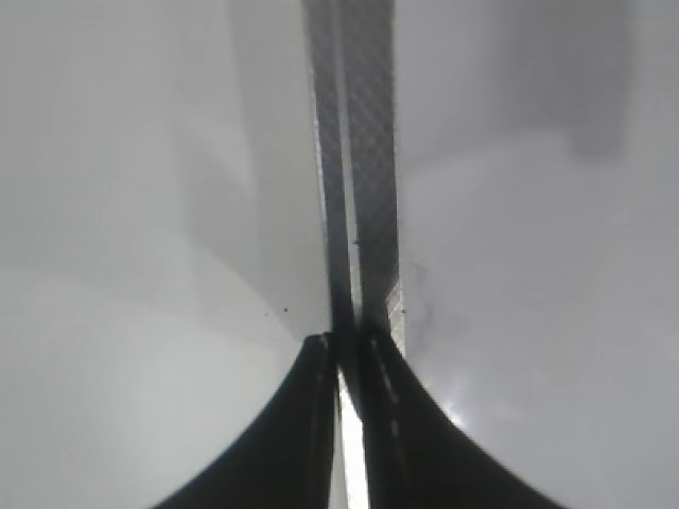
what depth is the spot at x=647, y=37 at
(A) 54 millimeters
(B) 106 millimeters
B
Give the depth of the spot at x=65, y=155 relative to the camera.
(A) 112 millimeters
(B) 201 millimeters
A
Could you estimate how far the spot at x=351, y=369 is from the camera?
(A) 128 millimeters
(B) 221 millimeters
A
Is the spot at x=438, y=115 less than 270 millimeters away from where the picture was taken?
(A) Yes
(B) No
A
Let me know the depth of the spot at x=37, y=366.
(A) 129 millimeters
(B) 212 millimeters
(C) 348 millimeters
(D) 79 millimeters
A
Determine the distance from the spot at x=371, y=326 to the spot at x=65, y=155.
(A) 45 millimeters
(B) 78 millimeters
B
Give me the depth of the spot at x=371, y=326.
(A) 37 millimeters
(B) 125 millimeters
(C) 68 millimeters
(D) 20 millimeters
B
